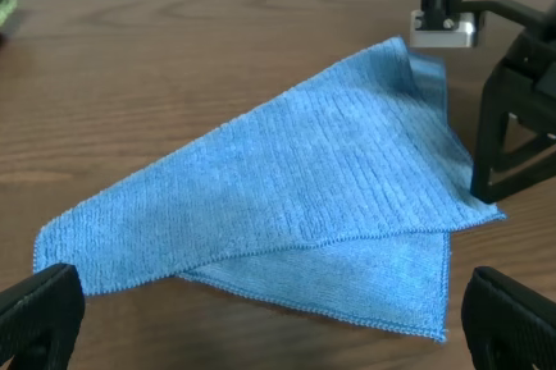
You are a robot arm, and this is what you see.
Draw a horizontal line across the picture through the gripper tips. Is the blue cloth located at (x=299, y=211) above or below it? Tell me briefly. In the picture, the blue cloth located at (x=299, y=211) is above the gripper tips.
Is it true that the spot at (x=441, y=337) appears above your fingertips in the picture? No.
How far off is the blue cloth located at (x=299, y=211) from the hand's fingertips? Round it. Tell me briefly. 19 centimeters, roughly.
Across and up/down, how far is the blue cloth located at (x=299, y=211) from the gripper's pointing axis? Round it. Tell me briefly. It's 2 centimeters right and 10 centimeters down.
